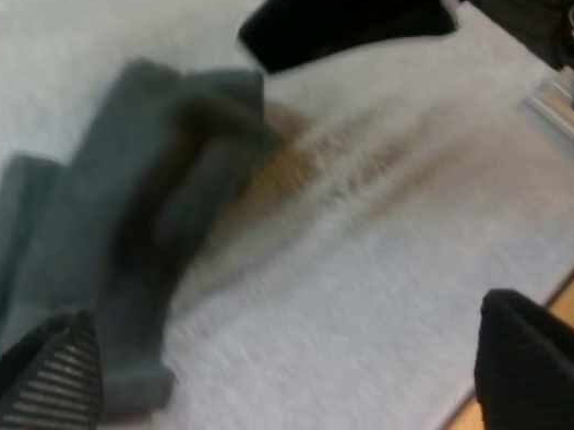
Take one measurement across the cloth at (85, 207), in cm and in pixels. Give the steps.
Physical span: about 13.2 cm
Opposite edges: (4, 173), (193, 254)
Span in pixels = sqrt((193 - 4)^2 + (254 - 173)^2) = 206 px
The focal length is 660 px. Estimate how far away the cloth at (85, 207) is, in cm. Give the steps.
Distance = focal length * physical span / span in pixels = 660 * 13.2 / 206 = 42.3 cm
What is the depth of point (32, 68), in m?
0.488
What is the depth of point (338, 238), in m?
0.474
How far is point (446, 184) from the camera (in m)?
0.534
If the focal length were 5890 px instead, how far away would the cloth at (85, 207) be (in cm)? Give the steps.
Distance = focal length * physical span / span in pixels = 5890 * 13.2 / 206 = 377.4 cm
